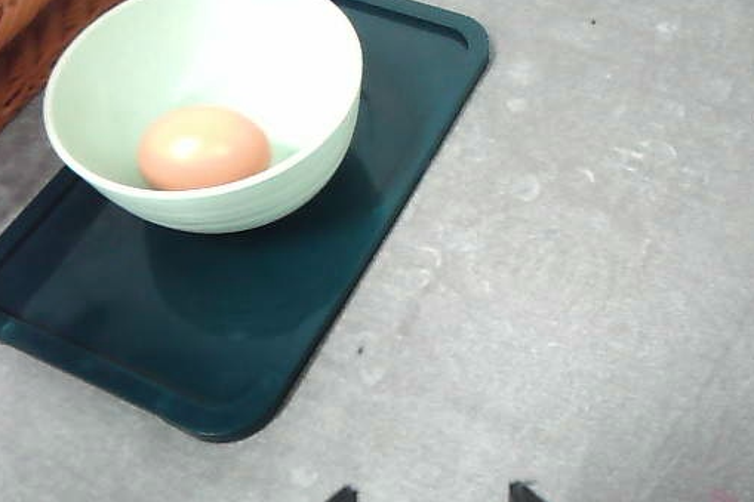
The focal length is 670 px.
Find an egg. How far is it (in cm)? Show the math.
Pixel: (199, 147)
Edges: (138, 153), (266, 139)
Apparent size = sqrt((266 - 138)^2 + (153 - 139)^2) = 129 px
Real size ≈ 5.4 cm
Depth = focal length * real size / apparent size = 670 * 5.4 / 129 = 28.0 cm
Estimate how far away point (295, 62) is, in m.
0.323
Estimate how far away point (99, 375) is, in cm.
28.0
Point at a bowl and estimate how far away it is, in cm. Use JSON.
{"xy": [274, 58], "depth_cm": 32.7}
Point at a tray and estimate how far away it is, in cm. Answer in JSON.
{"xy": [196, 326], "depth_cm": 29.4}
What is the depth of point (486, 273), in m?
0.308
